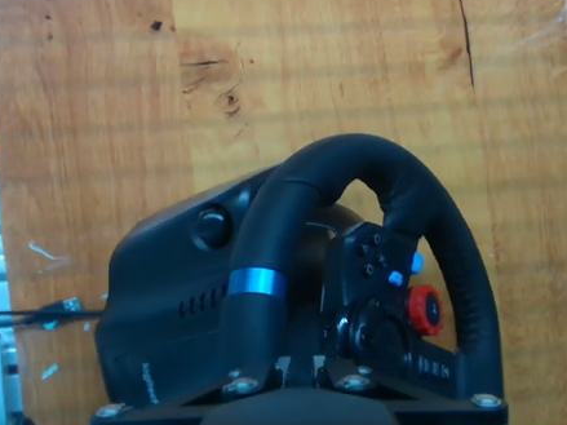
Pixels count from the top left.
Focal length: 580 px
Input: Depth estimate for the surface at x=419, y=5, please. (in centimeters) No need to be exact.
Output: Approx. 51 centimeters
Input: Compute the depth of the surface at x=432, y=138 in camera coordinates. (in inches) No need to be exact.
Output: Approx. 20 inches
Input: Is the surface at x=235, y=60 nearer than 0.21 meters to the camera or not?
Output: No
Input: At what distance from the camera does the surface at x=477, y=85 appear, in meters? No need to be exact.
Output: Approx. 0.51 meters
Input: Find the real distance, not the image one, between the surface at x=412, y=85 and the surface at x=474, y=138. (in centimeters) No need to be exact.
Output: Approx. 7 centimeters
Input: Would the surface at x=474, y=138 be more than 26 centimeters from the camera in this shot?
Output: Yes
